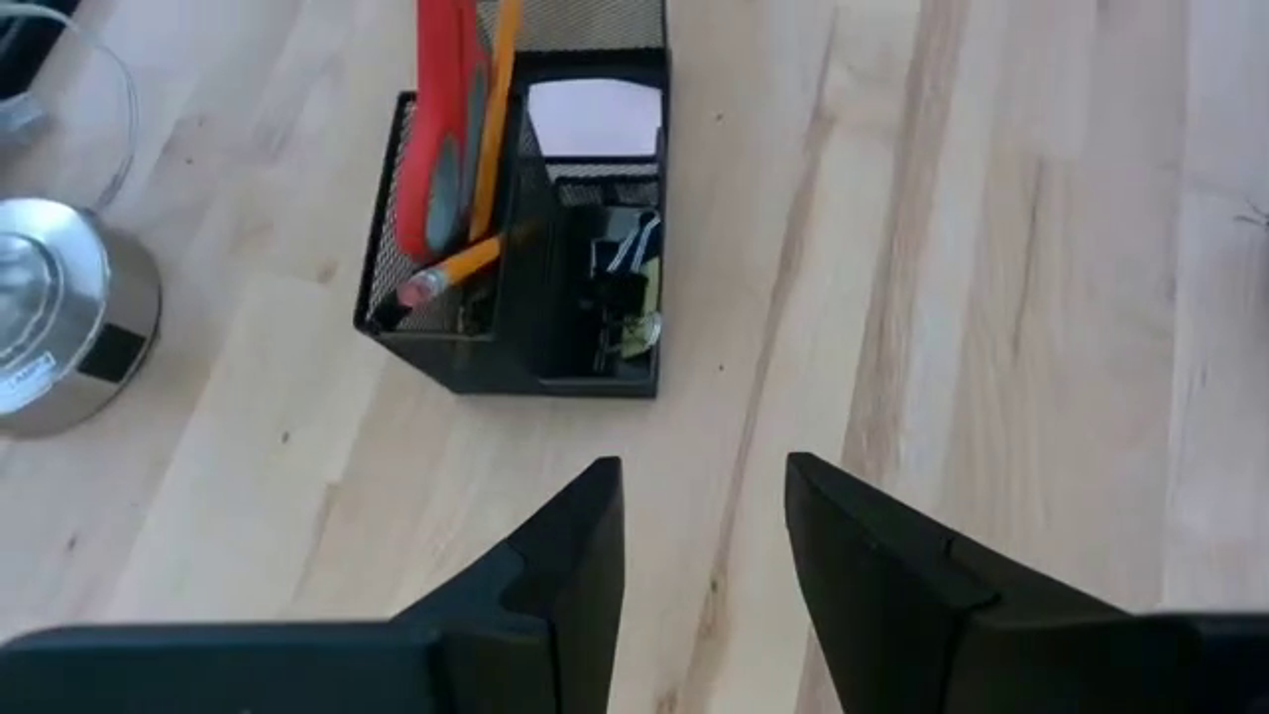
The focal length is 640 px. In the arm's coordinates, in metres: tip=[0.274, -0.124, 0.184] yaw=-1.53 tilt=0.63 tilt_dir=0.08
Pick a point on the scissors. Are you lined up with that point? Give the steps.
Scissors: at (447, 125)
Going straight down, the gripper lands at: (677, 521)
Gap right in the image ≈ -0.078 m
Gap up in the image ≈ 0.125 m
Image right, in the arm's axes = (cos(yaw), sin(yaw)) = (cos(-1.53), sin(-1.53)) = (0.041, -0.999)
Image up, in the arm's axes = (-sin(yaw), cos(yaw)) = (0.999, 0.041)
Move = gap right × image right + gap up × image up = -0.078 × (0.041, -0.999) + 0.125 × (0.999, 0.041) = (0.122, 0.083) m
Target = tip + move = (0.274, -0.124) + (0.122, 0.083) = (0.396, -0.041) m
Distance to move = √(0.122² + 0.083²) = 0.148 m
Lined up (within 0.02 m)? 0.148 ≥ 0.02, so no
